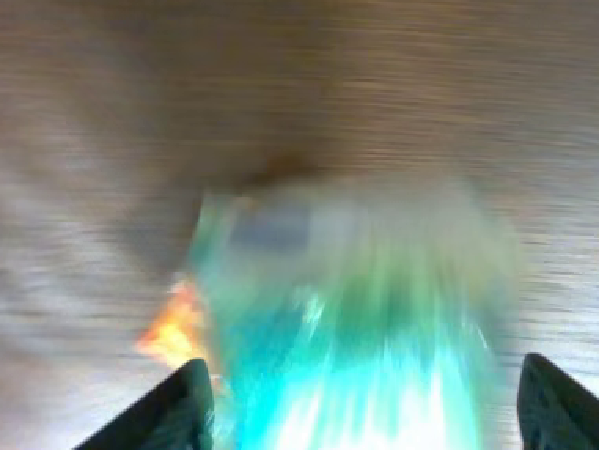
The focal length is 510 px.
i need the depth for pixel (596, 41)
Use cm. 11.5 cm
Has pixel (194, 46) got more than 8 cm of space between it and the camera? yes
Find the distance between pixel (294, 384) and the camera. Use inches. 6.4 in
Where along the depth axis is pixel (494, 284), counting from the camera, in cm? 16.1 cm
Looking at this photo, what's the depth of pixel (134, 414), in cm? 7.8 cm
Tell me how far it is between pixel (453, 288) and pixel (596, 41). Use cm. 8.6 cm
